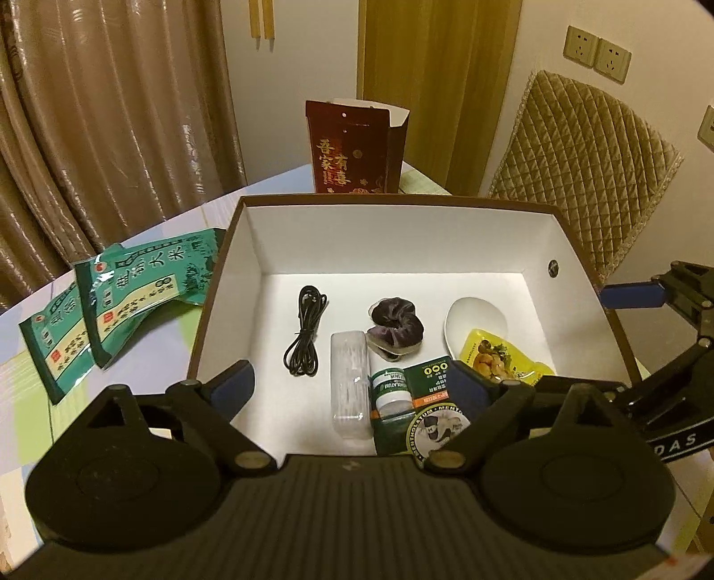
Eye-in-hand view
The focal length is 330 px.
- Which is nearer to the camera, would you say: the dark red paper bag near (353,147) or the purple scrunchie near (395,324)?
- the purple scrunchie
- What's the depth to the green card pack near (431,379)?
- ~0.295 m
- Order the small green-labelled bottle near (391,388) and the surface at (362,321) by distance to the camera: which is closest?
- the small green-labelled bottle near (391,388)
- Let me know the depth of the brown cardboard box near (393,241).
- ~0.355 m
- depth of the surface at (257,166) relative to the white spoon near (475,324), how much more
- ~0.834 m
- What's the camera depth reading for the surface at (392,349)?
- ~0.299 m
